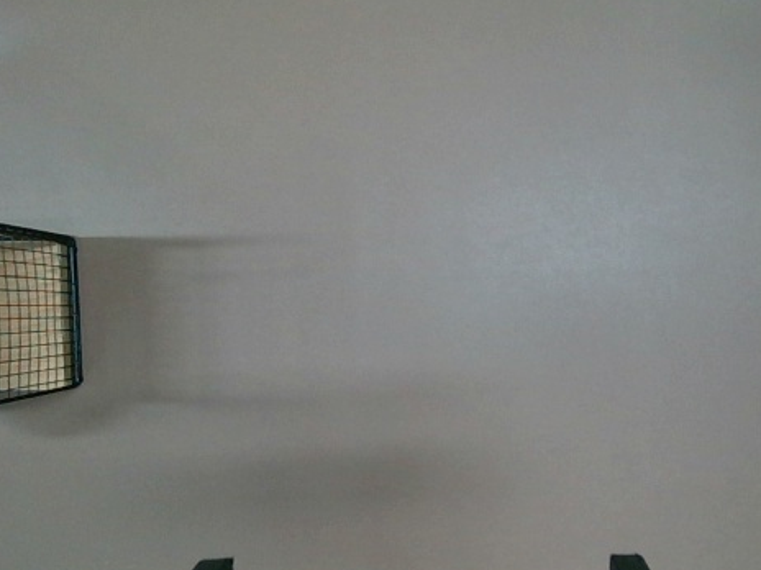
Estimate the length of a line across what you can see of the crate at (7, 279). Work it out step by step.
True size ≈ 15.6 cm
Opposite edges: (9, 226), (9, 400)
Apparent size = 400 - 226 = 174 px
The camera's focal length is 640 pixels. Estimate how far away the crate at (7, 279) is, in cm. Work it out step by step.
Distance = focal length × true size / apparent size = 640 × 15.6 / 174 = 57.4 cm
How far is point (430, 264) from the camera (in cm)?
65.0
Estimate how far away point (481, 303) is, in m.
0.651
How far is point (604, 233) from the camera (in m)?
0.643
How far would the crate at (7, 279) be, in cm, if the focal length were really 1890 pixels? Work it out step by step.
Distance = focal length × true size / apparent size = 1890 × 15.6 / 174 = 169.4 cm
